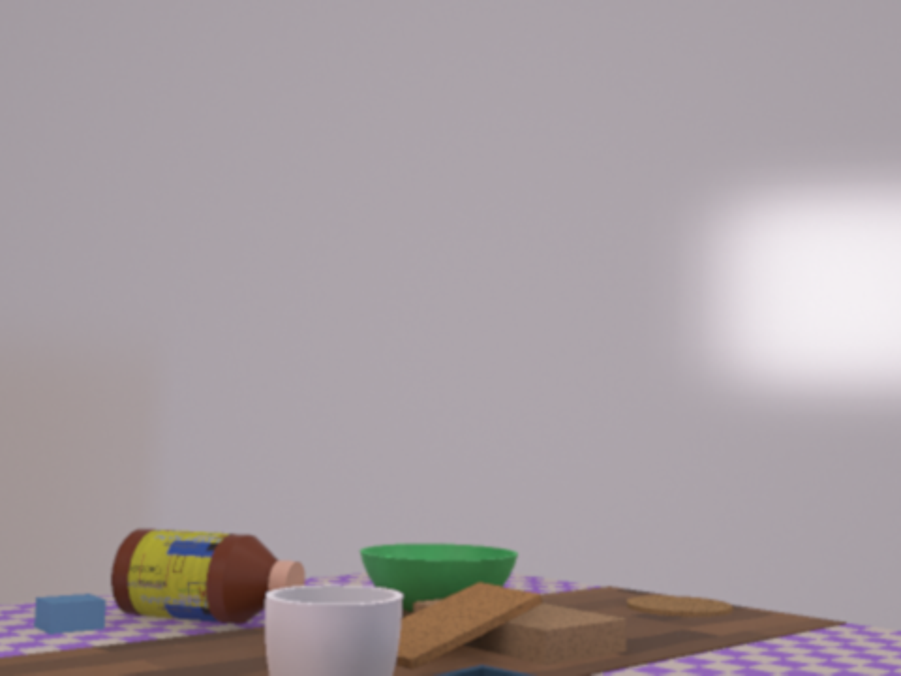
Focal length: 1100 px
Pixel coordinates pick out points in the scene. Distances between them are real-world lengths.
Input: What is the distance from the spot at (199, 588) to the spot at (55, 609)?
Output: 9.5 cm
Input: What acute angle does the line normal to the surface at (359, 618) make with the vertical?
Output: 89 deg
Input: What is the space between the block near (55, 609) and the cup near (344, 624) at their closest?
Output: 22.4 cm
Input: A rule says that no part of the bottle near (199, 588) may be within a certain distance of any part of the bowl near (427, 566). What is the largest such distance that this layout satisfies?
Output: 6.5 cm
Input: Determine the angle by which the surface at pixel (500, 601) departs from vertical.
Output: 75 deg
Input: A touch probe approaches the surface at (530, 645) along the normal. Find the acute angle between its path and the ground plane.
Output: 0 deg
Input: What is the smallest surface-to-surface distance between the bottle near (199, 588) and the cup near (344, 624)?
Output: 15.5 cm
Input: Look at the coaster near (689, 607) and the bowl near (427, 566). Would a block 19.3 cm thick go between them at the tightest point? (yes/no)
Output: No
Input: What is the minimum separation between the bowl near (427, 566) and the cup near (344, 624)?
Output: 20.1 cm
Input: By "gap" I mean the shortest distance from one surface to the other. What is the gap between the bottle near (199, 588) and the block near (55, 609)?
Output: 1.2 cm
